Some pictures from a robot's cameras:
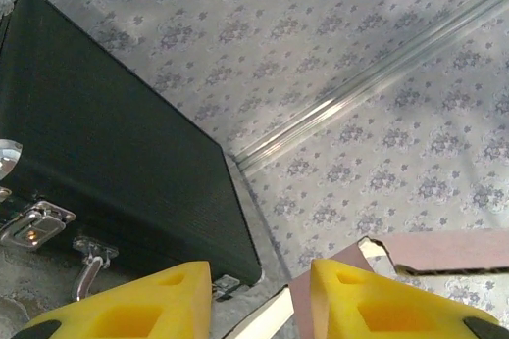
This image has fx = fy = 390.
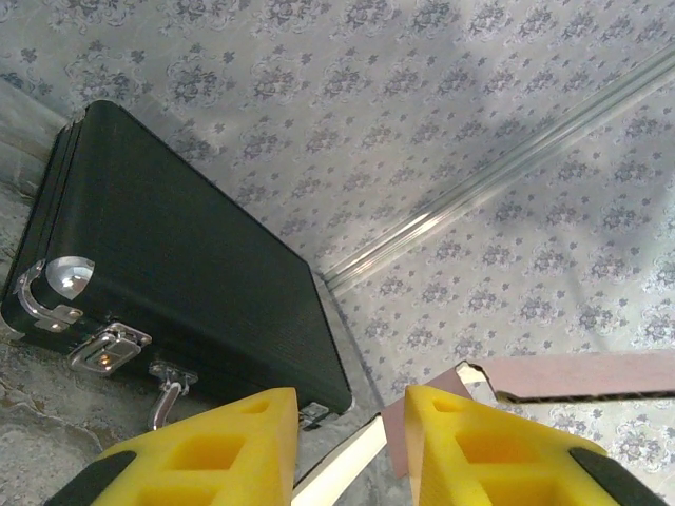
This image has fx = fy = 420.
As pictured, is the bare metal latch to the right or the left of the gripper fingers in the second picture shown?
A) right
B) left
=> B) left
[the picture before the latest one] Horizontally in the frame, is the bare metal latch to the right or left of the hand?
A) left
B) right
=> A) left
